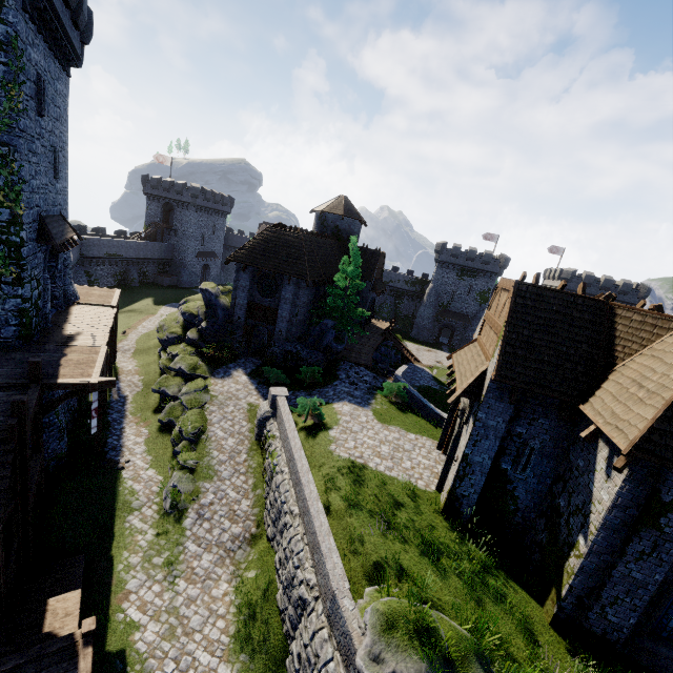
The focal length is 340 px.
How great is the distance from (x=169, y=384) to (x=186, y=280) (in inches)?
1642

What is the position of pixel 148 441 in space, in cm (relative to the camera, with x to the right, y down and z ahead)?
(-1098, 612, 1969)

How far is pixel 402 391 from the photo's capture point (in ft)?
72.0

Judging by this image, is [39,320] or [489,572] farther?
[39,320]

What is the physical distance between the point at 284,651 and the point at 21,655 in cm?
686

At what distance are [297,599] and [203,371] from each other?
17.0 metres

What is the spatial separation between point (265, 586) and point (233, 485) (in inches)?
218

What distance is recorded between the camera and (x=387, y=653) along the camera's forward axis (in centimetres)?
762

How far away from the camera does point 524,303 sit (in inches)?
466

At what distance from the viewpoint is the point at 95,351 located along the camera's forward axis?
53.1ft

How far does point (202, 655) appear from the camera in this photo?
35.9 feet

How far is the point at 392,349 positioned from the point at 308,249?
14066 millimetres

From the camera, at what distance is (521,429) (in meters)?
11.6

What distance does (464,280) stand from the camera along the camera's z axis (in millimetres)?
57188

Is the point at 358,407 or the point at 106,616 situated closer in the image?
the point at 106,616

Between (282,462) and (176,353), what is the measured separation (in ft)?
48.5

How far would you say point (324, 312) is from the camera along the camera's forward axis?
92.7 ft

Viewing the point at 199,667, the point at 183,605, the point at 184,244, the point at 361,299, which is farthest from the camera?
the point at 184,244

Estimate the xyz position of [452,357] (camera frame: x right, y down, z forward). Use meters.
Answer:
(5.89, 1.04, 17.05)

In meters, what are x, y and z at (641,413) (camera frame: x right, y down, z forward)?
(7.50, 1.90, 8.26)

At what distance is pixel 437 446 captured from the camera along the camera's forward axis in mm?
17406

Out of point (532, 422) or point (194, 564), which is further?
point (194, 564)

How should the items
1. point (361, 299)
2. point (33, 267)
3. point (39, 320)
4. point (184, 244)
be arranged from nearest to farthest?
point (33, 267) → point (39, 320) → point (361, 299) → point (184, 244)
